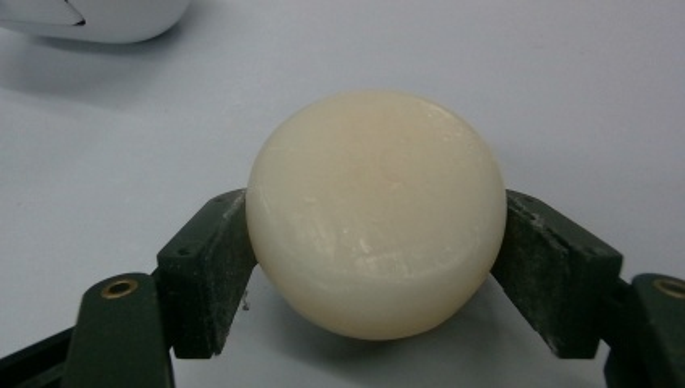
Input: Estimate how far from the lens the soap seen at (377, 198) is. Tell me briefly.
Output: The estimated depth of the soap seen at (377, 198) from the camera is 74 mm.
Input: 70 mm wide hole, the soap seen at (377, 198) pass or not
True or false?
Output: true
